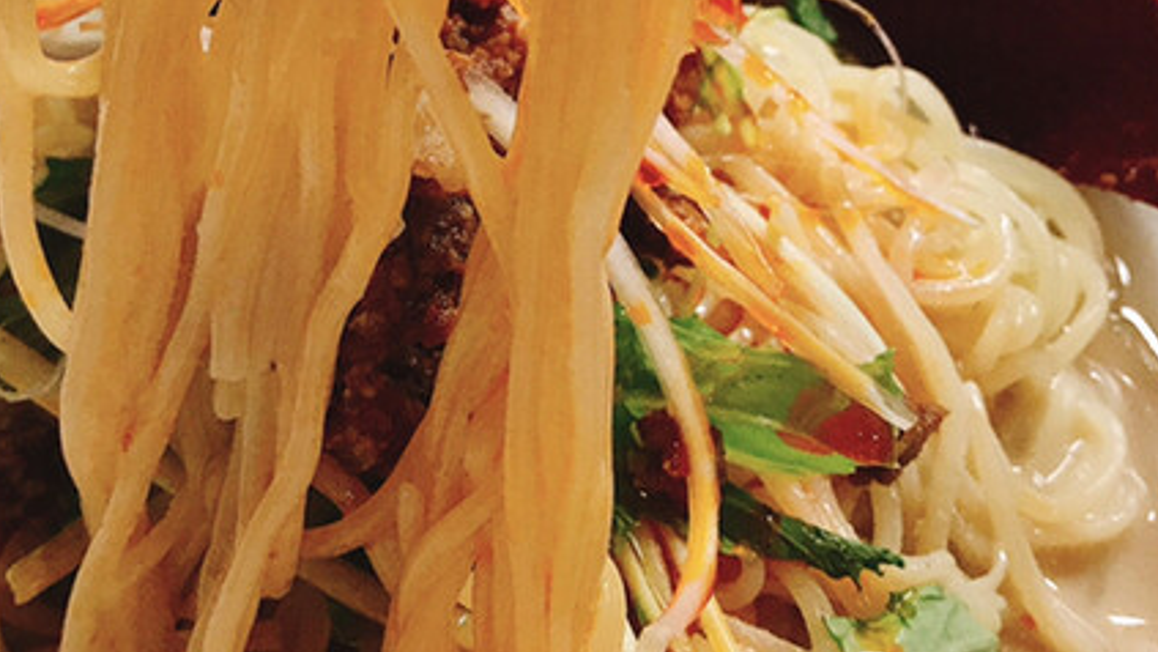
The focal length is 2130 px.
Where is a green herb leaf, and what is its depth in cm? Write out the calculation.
Location: (743, 398)
Edge pixels: (617, 346), (855, 461)
Size in pixels = √((855 - 617)² + (461 - 346)²) = 264 px
True size ≈ 2.7 cm
Distance from the camera = focal length × true size / size in pixels = 2130 × 2.7 / 264 = 21.8 cm
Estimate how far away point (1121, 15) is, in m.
0.257
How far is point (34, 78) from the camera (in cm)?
17.5
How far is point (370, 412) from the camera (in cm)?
20.3
